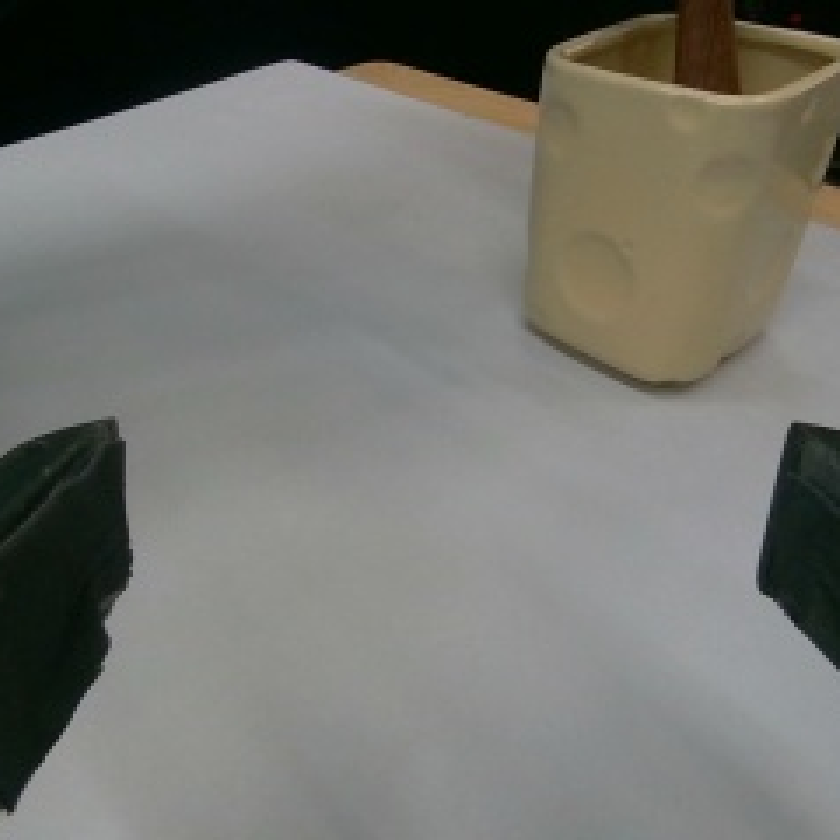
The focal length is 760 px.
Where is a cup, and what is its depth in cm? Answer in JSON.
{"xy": [680, 173], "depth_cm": 22.9}
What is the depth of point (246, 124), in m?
0.520
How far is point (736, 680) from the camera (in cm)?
19.7
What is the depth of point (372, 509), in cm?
24.9
